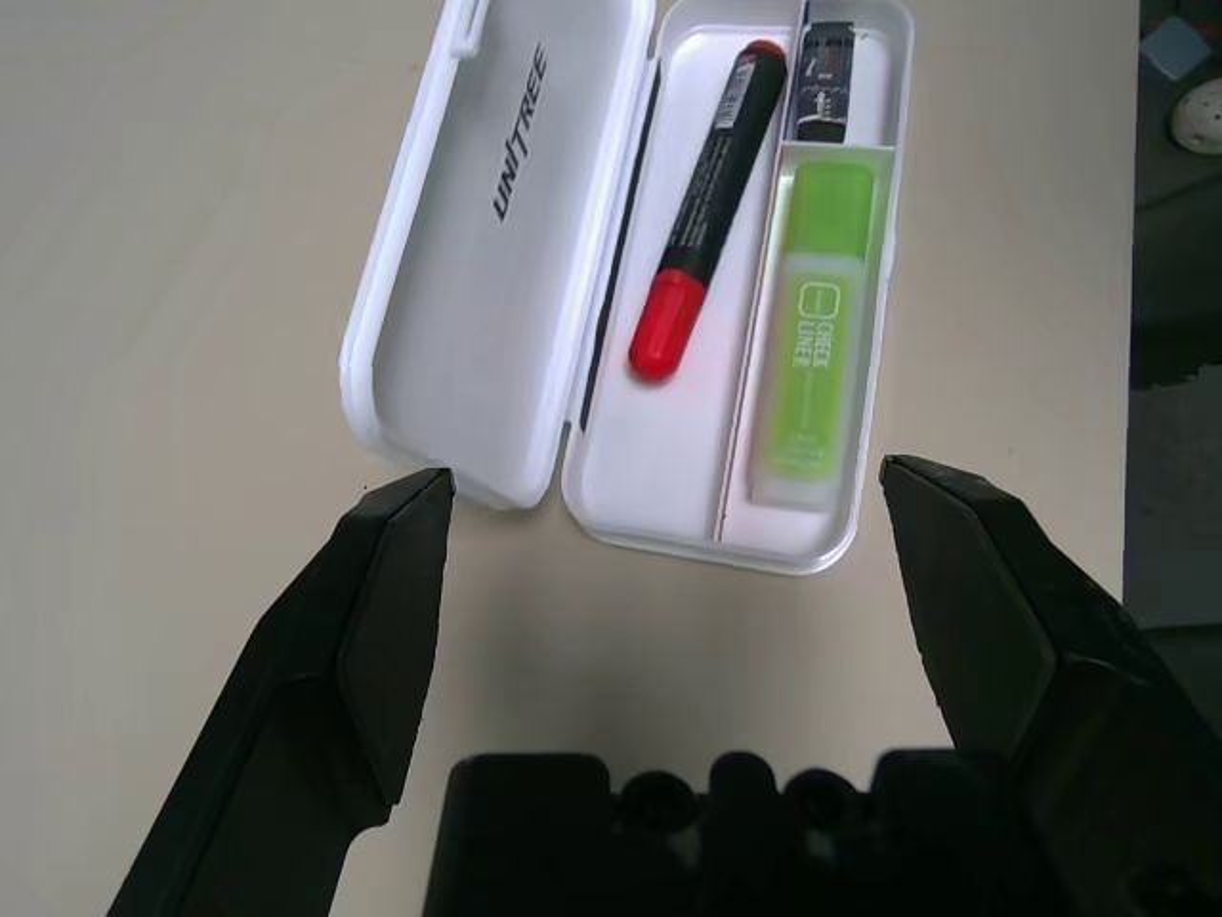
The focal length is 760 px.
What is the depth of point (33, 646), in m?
0.243
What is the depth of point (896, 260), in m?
0.242
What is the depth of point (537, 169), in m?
0.214
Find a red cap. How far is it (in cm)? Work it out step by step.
Position in the image: (676, 297)
Edges: (647, 381), (685, 273)
Size in pixels = √((685 − 647)² + (381 − 273)²) = 114 px
True size ≈ 3.6 cm
Distance = focal length × true size ÷ size in pixels = 760 × 3.6 ÷ 114 = 24.0 cm
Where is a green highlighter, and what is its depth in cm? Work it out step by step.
Position in the image: (816, 319)
Edges: (772, 328), (859, 340)
Size in pixels = √((859 − 772)² + (340 − 328)²) = 88 px
True size ≈ 2.6 cm
Distance = focal length × true size ÷ size in pixels = 760 × 2.6 ÷ 88 = 22.5 cm
